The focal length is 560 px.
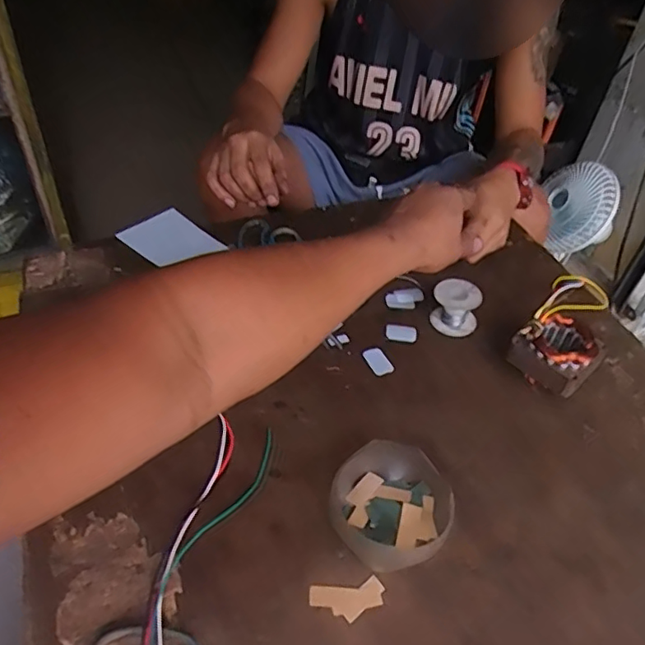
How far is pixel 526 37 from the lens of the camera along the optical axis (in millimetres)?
866

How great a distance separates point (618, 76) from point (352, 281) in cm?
128.3

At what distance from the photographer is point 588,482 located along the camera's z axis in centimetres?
51.3

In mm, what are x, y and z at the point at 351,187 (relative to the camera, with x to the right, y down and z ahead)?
(55, -253, 1060)

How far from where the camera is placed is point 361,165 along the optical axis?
1042 mm

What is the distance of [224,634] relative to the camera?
39.2cm

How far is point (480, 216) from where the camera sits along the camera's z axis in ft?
2.045

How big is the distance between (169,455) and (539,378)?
366 mm

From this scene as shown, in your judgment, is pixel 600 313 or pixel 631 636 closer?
pixel 631 636

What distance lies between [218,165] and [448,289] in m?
0.304

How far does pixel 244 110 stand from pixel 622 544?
2.268 feet

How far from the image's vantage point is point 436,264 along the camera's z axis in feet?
1.696

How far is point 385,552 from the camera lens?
0.419 m

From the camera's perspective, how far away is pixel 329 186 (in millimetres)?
1094

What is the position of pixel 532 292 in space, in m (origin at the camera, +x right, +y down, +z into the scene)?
(0.260, -0.037, 0.698)

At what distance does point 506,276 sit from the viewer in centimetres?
72.1

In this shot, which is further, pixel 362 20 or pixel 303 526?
pixel 362 20

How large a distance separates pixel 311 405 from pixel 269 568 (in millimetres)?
163

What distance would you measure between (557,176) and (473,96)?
0.427 m

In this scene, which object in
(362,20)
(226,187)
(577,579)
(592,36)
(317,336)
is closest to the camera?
(317,336)

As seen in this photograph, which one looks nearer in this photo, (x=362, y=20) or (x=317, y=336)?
(x=317, y=336)

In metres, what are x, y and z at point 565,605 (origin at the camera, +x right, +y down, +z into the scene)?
(0.186, 0.217, 0.431)

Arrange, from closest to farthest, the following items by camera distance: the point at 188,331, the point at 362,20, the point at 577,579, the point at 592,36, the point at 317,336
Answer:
the point at 188,331, the point at 317,336, the point at 577,579, the point at 362,20, the point at 592,36
